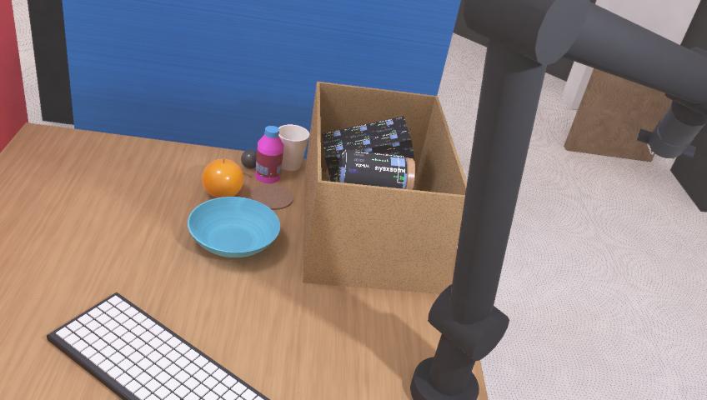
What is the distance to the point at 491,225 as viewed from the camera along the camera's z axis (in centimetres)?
77.4

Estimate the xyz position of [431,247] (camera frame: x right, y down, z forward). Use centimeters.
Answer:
(13.7, 8.3, 116.8)

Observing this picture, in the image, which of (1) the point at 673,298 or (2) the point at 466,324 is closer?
(2) the point at 466,324

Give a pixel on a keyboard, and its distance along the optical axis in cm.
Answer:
(144, 357), 99.4 cm

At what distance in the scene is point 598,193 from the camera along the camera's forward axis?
294.9 cm

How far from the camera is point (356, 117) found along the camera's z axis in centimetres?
143.5

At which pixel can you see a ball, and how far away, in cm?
(249,158), 145.1 cm

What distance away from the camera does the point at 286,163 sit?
4.872 ft

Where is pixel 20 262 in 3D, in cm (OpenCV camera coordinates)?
(-56.8, 10.7, 113.3)

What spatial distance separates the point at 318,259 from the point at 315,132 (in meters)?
0.252

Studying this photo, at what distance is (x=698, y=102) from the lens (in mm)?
902

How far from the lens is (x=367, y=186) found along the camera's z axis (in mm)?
1090

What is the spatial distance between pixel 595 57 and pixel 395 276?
61.6 cm

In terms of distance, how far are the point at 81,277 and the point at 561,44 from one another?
2.868 feet

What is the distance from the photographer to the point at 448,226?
1.143m

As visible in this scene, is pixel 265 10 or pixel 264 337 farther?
pixel 265 10

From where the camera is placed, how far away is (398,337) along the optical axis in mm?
1127

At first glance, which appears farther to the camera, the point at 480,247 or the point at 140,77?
the point at 140,77

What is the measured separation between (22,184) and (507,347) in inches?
57.32
